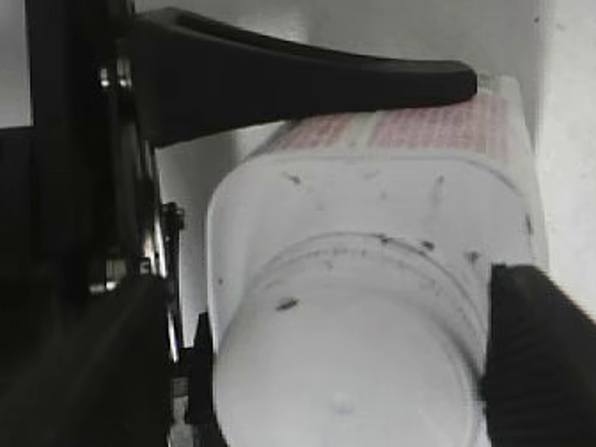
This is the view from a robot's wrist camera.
how much deeper in the frame is pixel 297,249 than pixel 146,355
I need it in m. About 0.028 m.
how much deeper in the frame is pixel 199,424 than pixel 348,384
I need it in m. About 0.066 m.
how much deeper in the frame is the cap at 341,403 than pixel 16,396
I need it in m. About 0.032 m.
